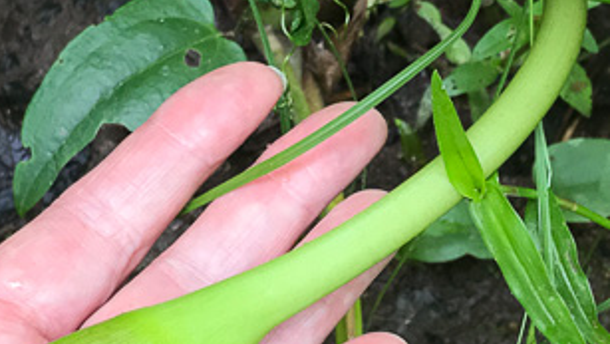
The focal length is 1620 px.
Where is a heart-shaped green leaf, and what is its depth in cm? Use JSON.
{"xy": [118, 78], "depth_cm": 40.0}
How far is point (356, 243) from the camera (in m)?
0.34
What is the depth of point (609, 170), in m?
0.41
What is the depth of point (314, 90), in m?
0.46
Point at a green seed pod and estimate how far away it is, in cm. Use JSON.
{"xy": [231, 309], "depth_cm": 34.2}
